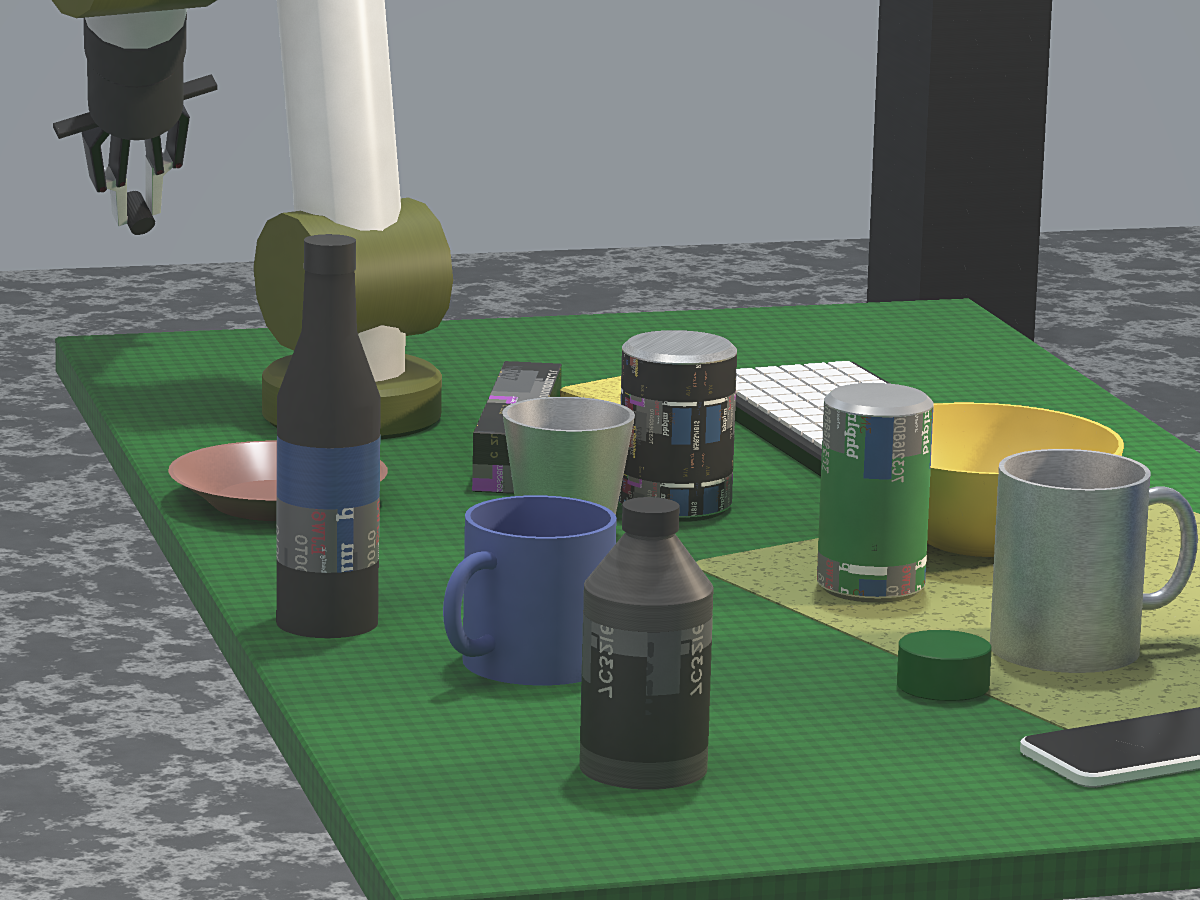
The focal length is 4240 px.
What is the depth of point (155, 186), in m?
3.126
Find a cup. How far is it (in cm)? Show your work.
Location: (568, 447)
Opposite edges: (506, 438), (625, 460)
Size in the image = sqrt((625 - 506)^2 + (460 - 438)^2) = 121 px
Real size: about 7.6 cm
Depth = focal length * real size / size in the image = 4240 * 7.6 / 121 = 266.3 cm
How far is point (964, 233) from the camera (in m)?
5.735
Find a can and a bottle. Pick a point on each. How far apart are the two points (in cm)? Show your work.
Can: pixel (680, 420), depth: about 269.4 cm
Bottle: pixel (328, 459), depth: about 243.9 cm
Offset across the image: about 20.9 cm
Depth offset = 269.4 - 243.9 = 25.5 cm
Straight-line distance = sqrt(offset across the image^2 + depth offset^2) = sqrt(20.9^2 + 25.5^2) = 33.0 cm
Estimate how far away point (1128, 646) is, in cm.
244.9
